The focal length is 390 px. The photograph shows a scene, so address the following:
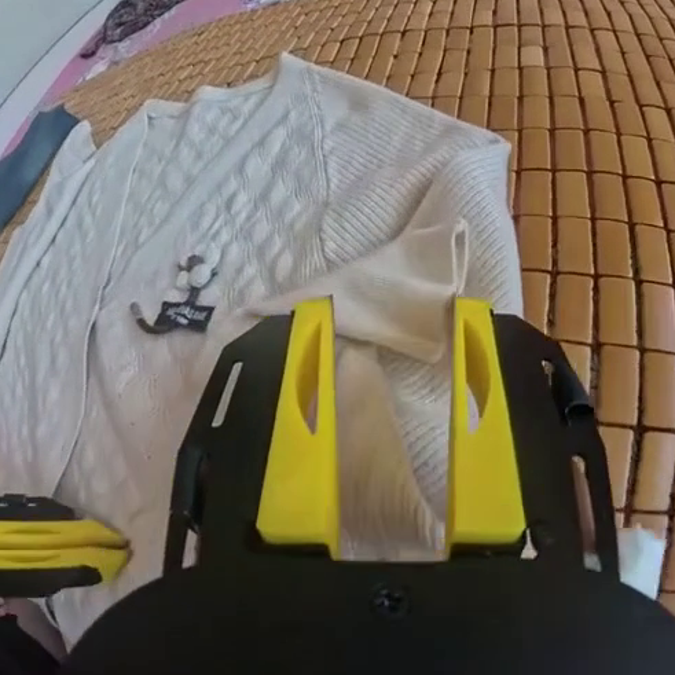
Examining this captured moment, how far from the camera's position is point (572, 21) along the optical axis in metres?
0.232

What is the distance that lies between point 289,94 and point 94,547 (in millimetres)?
390

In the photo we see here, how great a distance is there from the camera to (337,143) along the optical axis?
0.880 ft

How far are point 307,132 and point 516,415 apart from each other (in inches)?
11.37

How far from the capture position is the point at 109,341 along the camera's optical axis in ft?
0.908

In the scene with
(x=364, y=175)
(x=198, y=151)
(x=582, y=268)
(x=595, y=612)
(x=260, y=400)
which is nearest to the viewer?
(x=595, y=612)

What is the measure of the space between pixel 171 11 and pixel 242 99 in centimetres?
70.9

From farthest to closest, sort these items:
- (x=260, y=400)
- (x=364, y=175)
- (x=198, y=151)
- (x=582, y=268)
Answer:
(x=198, y=151)
(x=364, y=175)
(x=582, y=268)
(x=260, y=400)

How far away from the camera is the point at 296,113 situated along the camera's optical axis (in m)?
0.304

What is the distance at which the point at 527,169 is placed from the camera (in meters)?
0.203

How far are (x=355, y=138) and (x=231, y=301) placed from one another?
14.9 cm

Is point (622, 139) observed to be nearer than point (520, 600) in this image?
No

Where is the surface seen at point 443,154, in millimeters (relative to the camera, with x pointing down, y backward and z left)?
(-117, -222, -66)

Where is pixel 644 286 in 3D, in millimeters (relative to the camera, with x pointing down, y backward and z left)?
(-23, -155, -155)

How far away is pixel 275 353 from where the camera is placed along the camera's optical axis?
0.316 feet

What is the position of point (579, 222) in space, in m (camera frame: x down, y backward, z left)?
(-0.063, -0.179, -0.133)

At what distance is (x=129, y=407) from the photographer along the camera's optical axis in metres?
0.244

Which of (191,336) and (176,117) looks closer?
(191,336)

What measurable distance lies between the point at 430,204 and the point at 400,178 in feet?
0.152

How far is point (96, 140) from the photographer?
478 mm

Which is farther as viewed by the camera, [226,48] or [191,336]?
[226,48]

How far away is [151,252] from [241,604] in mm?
309

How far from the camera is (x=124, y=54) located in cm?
67.5
